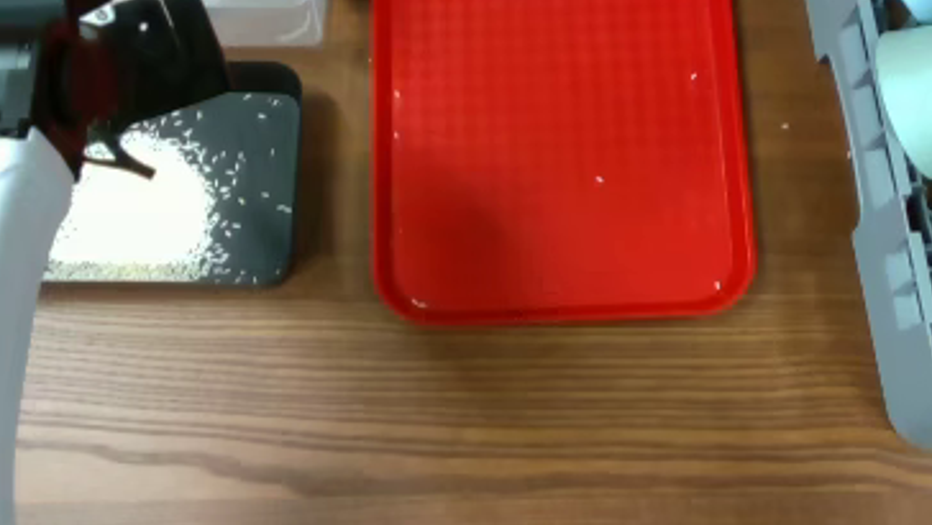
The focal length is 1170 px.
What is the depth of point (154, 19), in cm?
66.6
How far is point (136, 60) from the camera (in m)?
0.67
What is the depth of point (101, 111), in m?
0.53
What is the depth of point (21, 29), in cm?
49.3
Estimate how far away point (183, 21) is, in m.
0.69
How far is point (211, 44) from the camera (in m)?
0.69
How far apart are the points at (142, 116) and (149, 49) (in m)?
0.04
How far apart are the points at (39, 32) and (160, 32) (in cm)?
17.9
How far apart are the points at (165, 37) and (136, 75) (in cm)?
3.0
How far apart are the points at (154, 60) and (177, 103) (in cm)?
2.8
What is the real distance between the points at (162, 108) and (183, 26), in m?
0.05
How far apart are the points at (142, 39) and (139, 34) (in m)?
0.003
